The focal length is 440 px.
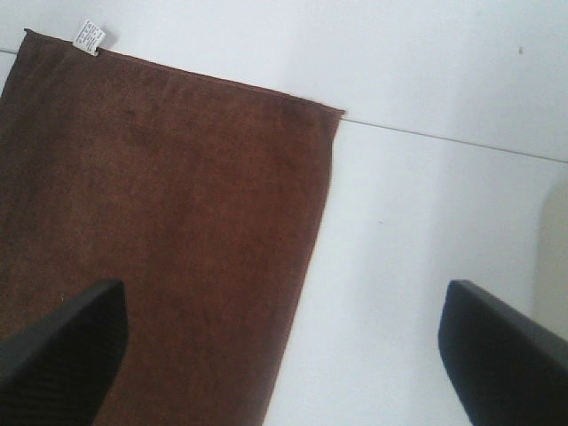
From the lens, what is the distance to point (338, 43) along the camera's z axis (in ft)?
1.32

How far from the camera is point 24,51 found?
1.452 feet

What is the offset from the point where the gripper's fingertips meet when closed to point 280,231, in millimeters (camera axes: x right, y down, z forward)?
(-4, -3, 254)

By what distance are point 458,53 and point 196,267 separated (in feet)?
0.95

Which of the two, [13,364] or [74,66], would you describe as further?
[74,66]

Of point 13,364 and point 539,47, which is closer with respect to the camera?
point 13,364

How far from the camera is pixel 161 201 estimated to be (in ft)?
1.28

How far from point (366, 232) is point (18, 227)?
30.9cm

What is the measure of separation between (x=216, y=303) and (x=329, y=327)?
3.73 inches

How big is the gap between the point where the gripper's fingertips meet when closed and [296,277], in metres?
0.25

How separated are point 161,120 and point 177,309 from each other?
17.0 centimetres

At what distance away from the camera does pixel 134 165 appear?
1.317 feet

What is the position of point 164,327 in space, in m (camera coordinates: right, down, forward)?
(-0.099, 0.107, 0.369)

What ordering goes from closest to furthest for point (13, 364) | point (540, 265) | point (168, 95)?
point (13, 364) → point (540, 265) → point (168, 95)

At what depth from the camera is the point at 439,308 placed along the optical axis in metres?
0.35

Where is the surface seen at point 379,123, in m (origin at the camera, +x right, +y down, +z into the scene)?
(0.083, -0.064, 0.385)

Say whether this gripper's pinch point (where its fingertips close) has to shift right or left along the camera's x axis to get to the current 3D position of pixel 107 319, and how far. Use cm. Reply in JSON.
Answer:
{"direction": "left", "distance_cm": 4.2}

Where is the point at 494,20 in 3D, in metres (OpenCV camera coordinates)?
(0.182, -0.153, 0.389)

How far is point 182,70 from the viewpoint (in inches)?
16.43

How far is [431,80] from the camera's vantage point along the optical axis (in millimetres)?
386

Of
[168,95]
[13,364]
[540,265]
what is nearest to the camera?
[13,364]

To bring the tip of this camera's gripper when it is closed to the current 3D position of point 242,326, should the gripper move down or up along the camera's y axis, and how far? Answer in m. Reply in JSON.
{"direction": "down", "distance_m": 0.073}

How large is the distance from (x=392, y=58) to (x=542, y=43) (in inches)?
4.88

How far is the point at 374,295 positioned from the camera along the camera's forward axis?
35.7 centimetres

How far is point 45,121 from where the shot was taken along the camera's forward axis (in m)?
0.42
